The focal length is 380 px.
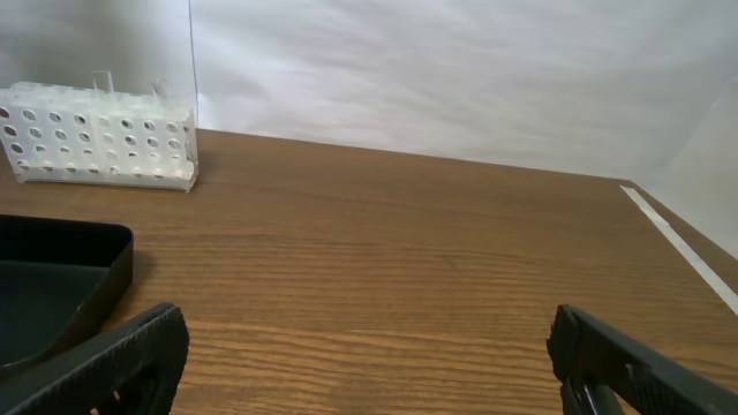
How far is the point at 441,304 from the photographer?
0.357 m

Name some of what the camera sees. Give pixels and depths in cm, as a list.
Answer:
- rack (98, 136): 40.7 cm
- white wall (462, 69): 57.9 cm

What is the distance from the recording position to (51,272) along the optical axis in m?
0.316

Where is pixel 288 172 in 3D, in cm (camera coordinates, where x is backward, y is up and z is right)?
(-53.2, 5.5, -11.0)

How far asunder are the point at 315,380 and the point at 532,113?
54.8 centimetres

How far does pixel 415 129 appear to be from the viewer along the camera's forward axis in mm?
630

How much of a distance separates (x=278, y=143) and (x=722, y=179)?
2.318 ft

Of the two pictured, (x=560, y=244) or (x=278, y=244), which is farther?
(x=560, y=244)

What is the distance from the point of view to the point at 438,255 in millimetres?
421

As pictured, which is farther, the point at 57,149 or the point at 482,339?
the point at 57,149

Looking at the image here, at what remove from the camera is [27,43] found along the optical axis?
20.54 inches

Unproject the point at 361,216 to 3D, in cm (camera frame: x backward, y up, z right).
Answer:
(-46.5, -0.6, -0.7)

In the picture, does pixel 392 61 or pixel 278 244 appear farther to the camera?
pixel 392 61

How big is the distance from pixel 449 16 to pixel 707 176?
1.647ft

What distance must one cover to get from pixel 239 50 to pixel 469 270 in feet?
1.452

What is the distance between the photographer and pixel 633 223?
561 mm

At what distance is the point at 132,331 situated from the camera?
0.261 feet

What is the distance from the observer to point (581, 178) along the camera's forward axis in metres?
0.680
